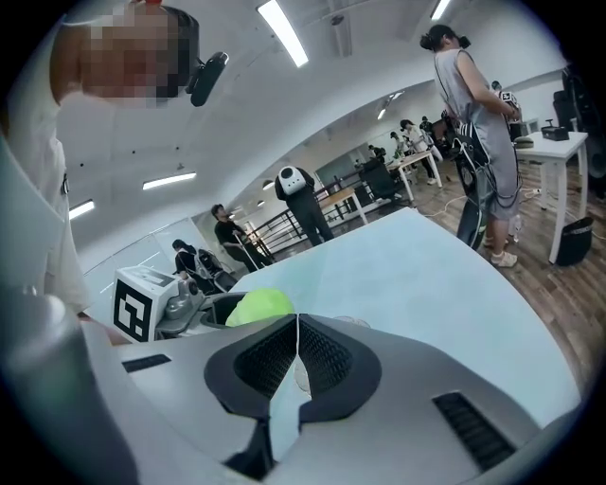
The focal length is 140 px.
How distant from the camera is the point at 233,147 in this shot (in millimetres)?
2820

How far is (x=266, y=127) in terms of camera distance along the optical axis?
251.1 cm

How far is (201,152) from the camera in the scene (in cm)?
261.8

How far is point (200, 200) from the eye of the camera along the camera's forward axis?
3395 mm

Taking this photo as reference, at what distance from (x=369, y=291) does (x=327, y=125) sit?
3.149m

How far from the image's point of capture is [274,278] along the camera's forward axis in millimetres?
692

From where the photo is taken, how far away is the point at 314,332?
7.9 centimetres

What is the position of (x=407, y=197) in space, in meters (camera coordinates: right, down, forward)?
(1.964, -0.839, 2.281)

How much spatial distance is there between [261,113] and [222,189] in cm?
220.1

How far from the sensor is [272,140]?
2.671 meters

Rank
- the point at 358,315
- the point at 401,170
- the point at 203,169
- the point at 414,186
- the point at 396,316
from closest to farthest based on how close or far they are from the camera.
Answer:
the point at 396,316
the point at 358,315
the point at 401,170
the point at 414,186
the point at 203,169

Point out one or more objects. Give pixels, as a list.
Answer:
- cabbage (258,305)

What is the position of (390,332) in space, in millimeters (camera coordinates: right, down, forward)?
(154, 160, 205)

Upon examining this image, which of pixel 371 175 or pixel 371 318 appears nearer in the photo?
pixel 371 318

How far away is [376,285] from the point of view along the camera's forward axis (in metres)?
0.322

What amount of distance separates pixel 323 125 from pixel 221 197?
321.7 cm

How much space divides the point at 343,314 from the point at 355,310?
30 mm
